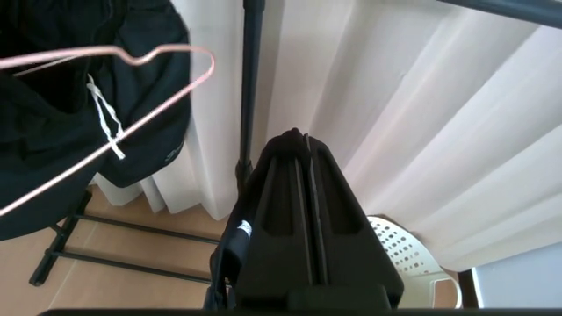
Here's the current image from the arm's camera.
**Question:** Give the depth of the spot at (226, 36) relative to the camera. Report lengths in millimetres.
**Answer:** 578 mm.

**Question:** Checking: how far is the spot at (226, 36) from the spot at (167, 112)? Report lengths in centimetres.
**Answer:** roughly 19.9 cm

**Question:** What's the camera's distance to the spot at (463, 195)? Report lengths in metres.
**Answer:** Estimated at 0.838 m.

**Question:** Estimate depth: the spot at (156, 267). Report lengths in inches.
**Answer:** About 47.2 in from the camera.

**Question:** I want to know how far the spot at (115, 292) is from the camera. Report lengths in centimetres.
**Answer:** I'd estimate 112.7 cm.

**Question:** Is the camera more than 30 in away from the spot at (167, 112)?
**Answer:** no

